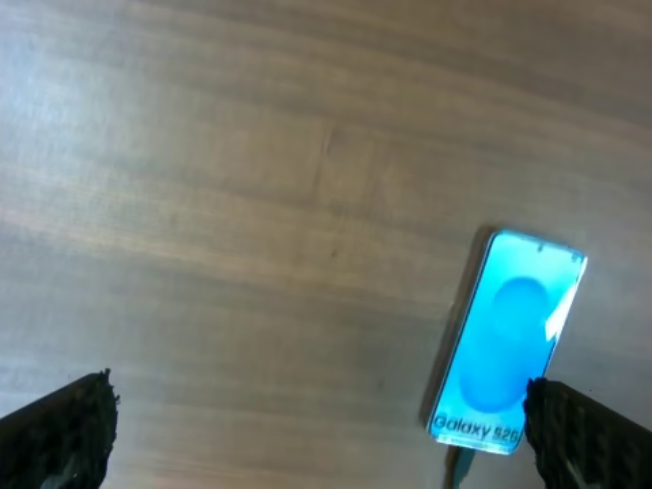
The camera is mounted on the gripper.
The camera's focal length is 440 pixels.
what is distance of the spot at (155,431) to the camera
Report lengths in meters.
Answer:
I'd estimate 0.273 meters.
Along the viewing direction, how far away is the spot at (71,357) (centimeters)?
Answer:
Around 25.9 centimeters.
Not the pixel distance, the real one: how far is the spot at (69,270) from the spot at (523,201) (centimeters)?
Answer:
28.1 centimeters
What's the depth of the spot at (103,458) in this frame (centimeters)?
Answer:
Approximately 9.2 centimeters.
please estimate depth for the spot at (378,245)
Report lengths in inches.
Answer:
The depth is 10.9 inches.
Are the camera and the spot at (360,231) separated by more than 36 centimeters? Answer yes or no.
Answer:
No
